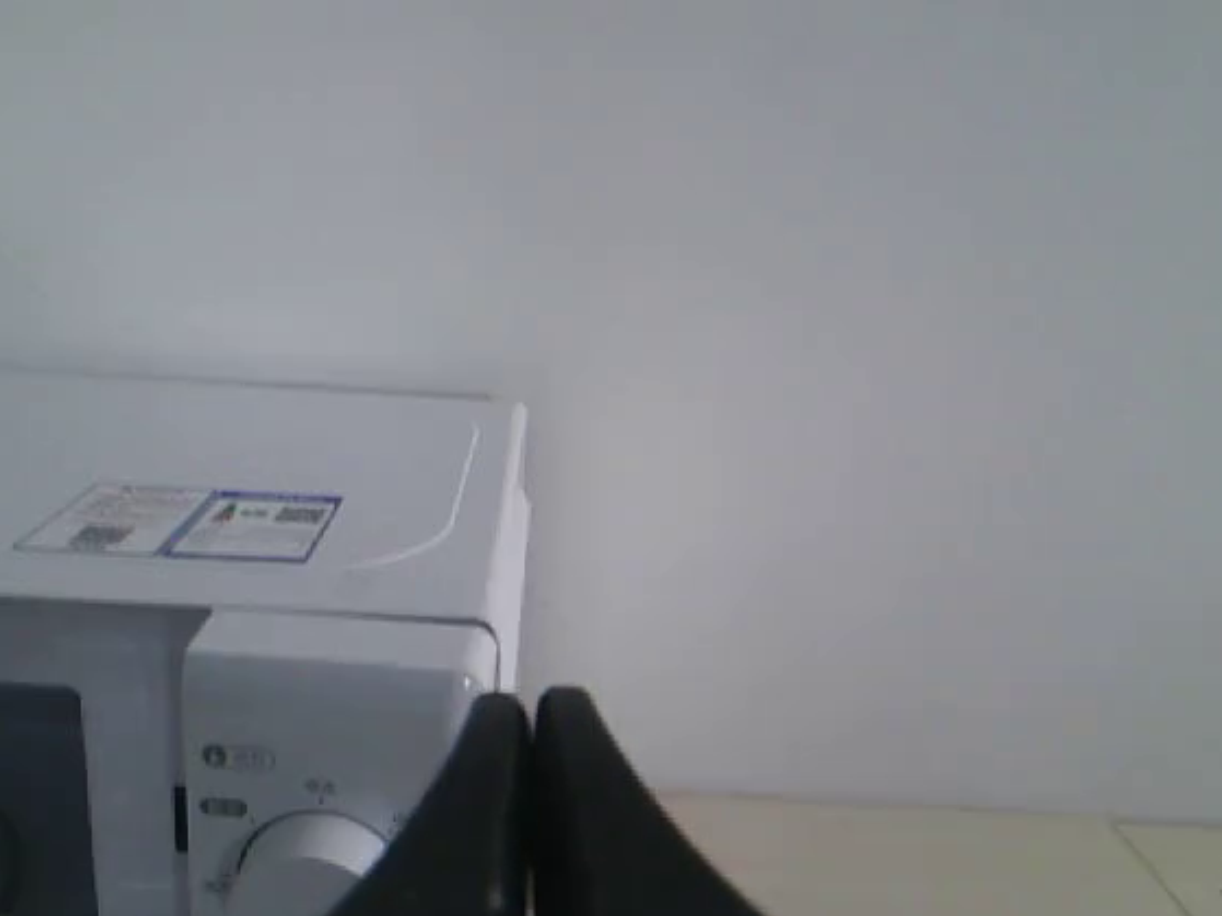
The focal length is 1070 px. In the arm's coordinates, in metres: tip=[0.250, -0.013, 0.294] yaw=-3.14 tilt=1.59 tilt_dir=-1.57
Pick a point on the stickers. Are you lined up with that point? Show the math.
Stickers: pixel (200, 527)
Spot straight below the gripper: below the picture
Offset right in the picture ≈ -0.105 m
Offset up in the picture ≈ 0.233 m
Picture right, in the arm's axes = (cos(yaw), sin(yaw)) = (cos(-3.14), sin(-3.14)) = (-1.000, -0.002)
Picture up, in the arm's axes = (-sin(yaw), cos(yaw)) = (0.002, -1.000)
Move = offset right × picture right + offset up × picture up = -0.105 × (-1.000, -0.002) + 0.233 × (0.002, -1.000) = (0.105, -0.233) m
Goal = tip + move = (0.250, -0.013) + (0.105, -0.233) = (0.355, -0.246) m
Distance to move = √(0.105² + (-0.233)²) = 0.256 m
Lined up (within 0.02 m)? 0.256 ≥ 0.02, so no
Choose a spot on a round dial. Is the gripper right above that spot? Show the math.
Round dial: pixel (311, 851)
Spot straight below the gripper: below the picture
Offset right in the picture ≈ -0.049 m
Offset up in the picture ≈ 0.132 m
Picture right, in the arm's axes = (cos(yaw), sin(yaw)) = (cos(-3.14), sin(-3.14)) = (-1.000, -0.002)
Picture up, in the arm's axes = (-sin(yaw), cos(yaw)) = (0.002, -1.000)
Move = offset right × picture right + offset up × picture up = -0.049 × (-1.000, -0.002) + 0.132 × (0.002, -1.000) = (0.049, -0.132) m
Goal = tip + move = (0.250, -0.013) + (0.049, -0.132) = (0.299, -0.145) m
Distance to move = √(0.049² + (-0.132)²) = 0.141 m
Lined up (within 0.02 m)? 0.141 ≥ 0.02, so no
